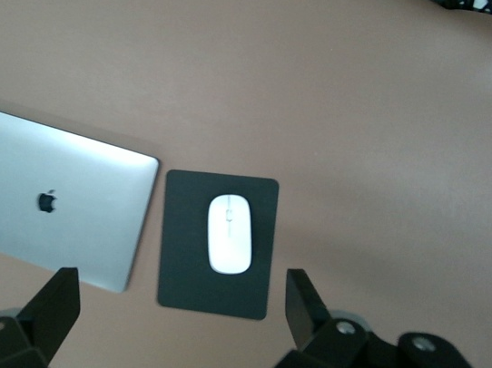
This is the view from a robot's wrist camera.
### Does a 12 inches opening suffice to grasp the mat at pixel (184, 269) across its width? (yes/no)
Yes

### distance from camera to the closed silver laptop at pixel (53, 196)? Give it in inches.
The depth is 20.8 inches.

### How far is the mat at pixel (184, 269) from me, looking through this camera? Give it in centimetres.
The mat at pixel (184, 269) sits about 52.0 centimetres away.

